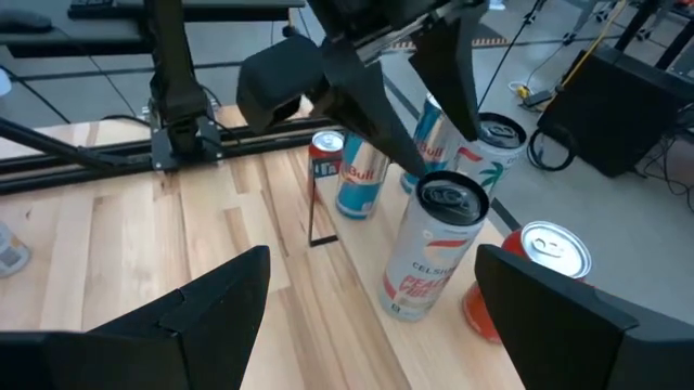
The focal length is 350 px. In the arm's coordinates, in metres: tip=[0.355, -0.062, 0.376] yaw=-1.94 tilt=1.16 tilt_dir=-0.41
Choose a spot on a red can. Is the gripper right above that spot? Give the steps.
Red can: at (543, 242)
Spot straight below the gripper: below the image
Offset right in the image ≈ 0.161 m
Offset up in the image ≈ 0.111 m
Image right, in the arm's axes = (cos(yaw), sin(yaw)) = (cos(-1.94), sin(-1.94)) = (-0.361, -0.933)
Image up, in the arm's axes = (-sin(yaw), cos(yaw)) = (0.933, -0.361)
Move = offset right * image right + offset up * image up = 0.161 * (-0.361, -0.933) + 0.111 * (0.933, -0.361) = (0.045, -0.190) m
New position = tip + move = (0.355, -0.062) + (0.045, -0.190) = (0.400, -0.252) m
Distance to move = sqrt(0.045^2 + (-0.190)^2) = 0.195 m
Lined up (within 0.02 m)? 0.195 >= 0.02, so no
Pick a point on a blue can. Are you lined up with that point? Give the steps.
Blue can: at (364, 161)
Spot straight below the gripper: below the image
Offset right in the image ≈ 0.023 m
Offset up in the image ≈ 0.217 m
Image right, in the arm's axes = (cos(yaw), sin(yaw)) = (cos(-1.94), sin(-1.94)) = (-0.361, -0.933)
Image up, in the arm's axes = (-sin(yaw), cos(yaw)) = (0.933, -0.361)
Move = offset right * image right + offset up * image up = 0.023 * (-0.361, -0.933) + 0.217 * (0.933, -0.361) = (0.194, -0.100) m
New position = tip + move = (0.355, -0.062) + (0.194, -0.100) = (0.549, -0.162) m
Distance to move = sqrt(0.194^2 + (-0.100)^2) = 0.218 m
Lined up (within 0.02 m)? 0.218 >= 0.02, so no
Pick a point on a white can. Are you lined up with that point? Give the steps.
White can: at (488, 156)
Spot straight below the gripper: below the image
Offset right in the image ≈ 0.127 m
Offset up in the image ≈ 0.184 m
Image right, in the arm's axes = (cos(yaw), sin(yaw)) = (cos(-1.94), sin(-1.94)) = (-0.361, -0.933)
Image up, in the arm's axes = (-sin(yaw), cos(yaw)) = (0.933, -0.361)
Move = offset right * image right + offset up * image up = 0.127 * (-0.361, -0.933) + 0.184 * (0.933, -0.361) = (0.126, -0.185) m
New position = tip + move = (0.355, -0.062) + (0.126, -0.185) = (0.481, -0.247) m
Distance to move = sqrt(0.126^2 + (-0.185)^2) = 0.224 m
Lined up (within 0.02 m)? 0.224 >= 0.02, so no
